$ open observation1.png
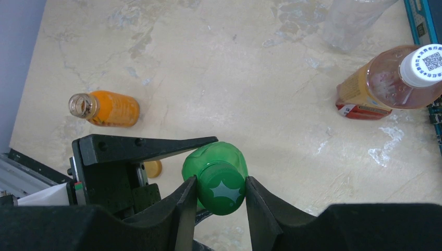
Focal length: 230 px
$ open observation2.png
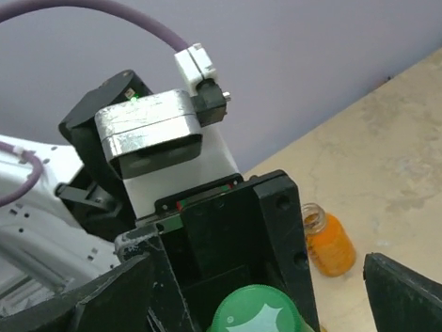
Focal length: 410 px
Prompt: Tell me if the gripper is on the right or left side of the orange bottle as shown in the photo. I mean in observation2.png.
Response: left

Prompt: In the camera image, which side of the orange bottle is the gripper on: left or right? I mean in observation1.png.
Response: right

